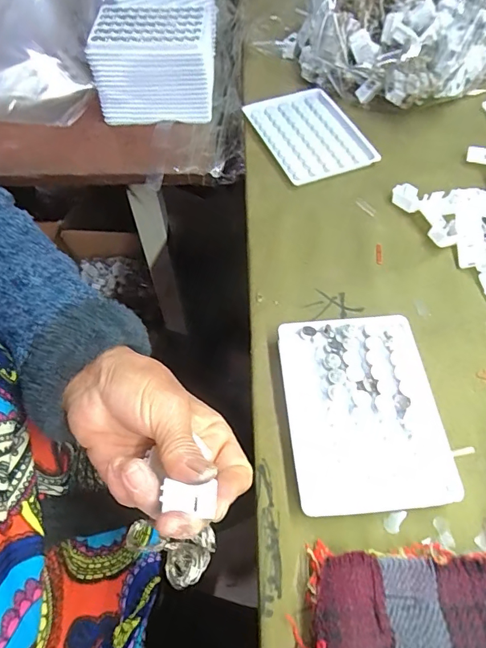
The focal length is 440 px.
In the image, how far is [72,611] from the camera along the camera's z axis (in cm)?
28.5

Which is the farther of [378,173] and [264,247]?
[378,173]

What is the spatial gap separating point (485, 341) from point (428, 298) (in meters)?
0.05

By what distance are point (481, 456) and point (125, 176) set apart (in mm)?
443

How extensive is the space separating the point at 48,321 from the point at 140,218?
1.255 ft

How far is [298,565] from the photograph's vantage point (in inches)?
9.49

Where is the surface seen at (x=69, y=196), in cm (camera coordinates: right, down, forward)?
(-37.4, -27.4, 97.7)

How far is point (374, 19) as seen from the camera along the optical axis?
0.47 m

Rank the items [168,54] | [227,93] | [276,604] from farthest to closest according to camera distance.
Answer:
[227,93] > [168,54] > [276,604]

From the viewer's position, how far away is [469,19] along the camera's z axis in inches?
16.50

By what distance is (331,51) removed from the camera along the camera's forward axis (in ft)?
1.53

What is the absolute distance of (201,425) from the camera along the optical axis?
0.27 metres

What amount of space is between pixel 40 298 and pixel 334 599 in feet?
0.82

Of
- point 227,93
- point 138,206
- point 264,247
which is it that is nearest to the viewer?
point 264,247

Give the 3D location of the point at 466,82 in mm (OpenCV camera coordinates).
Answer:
(232, -250, 463)

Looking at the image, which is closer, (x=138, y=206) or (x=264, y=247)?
(x=264, y=247)

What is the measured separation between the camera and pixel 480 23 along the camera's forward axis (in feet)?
1.43

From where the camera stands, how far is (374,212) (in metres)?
0.40

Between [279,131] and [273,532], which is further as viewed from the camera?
[279,131]

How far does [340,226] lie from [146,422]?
24.5 cm

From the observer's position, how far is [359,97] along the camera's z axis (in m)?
0.47

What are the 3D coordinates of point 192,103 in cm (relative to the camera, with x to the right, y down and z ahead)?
(-5.9, -25.8, 53.2)

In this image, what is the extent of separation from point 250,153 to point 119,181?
0.16 metres
